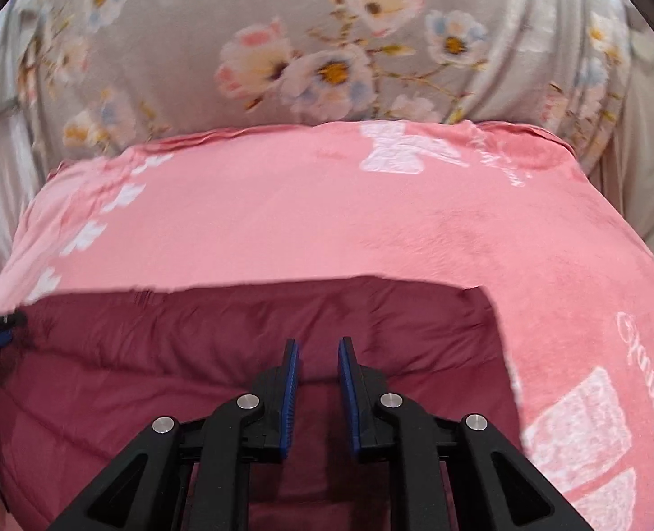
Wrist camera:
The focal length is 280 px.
What's the range from the camera to the pink blanket at (362, 224), in metres? No need to be exact. Answer in JSON. -> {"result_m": 0.33}
At what distance from the camera does the grey floral cloth at (317, 57) appear, in metres? No need to be exact. Answer in JSON. -> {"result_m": 0.49}
I wonder if the surface at (529, 236) is further away from the camera than the surface at (524, 151). Answer in JSON. -> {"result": false}
